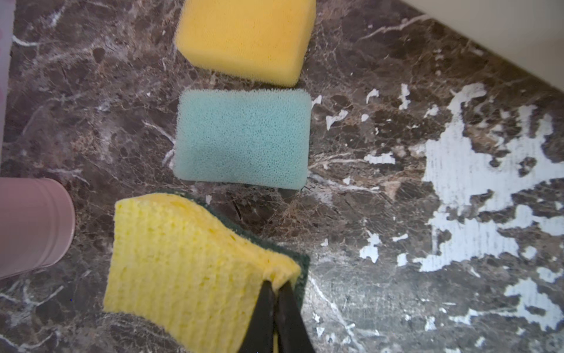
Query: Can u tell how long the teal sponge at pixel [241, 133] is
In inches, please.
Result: 4.3 in
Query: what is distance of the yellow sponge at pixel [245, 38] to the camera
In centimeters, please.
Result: 15.8 cm
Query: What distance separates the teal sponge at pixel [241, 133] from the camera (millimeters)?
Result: 157 mm
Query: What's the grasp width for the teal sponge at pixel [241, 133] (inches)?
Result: 2.7 in
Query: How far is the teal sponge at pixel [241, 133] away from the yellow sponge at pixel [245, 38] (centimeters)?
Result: 7.1 cm
